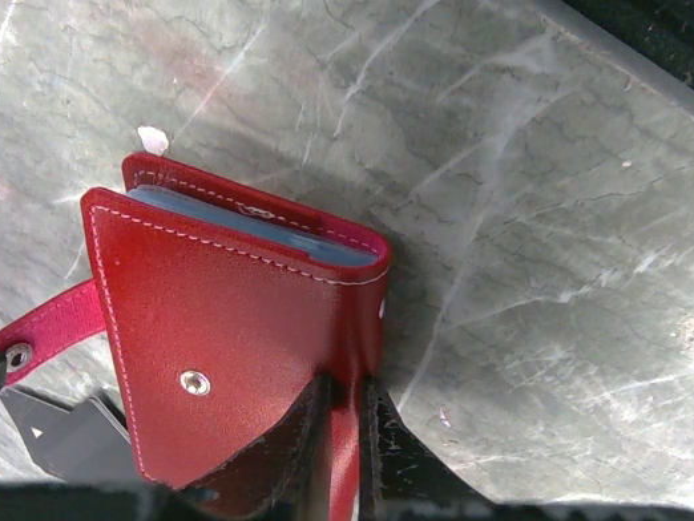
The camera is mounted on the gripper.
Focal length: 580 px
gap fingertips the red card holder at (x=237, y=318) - 3 cm
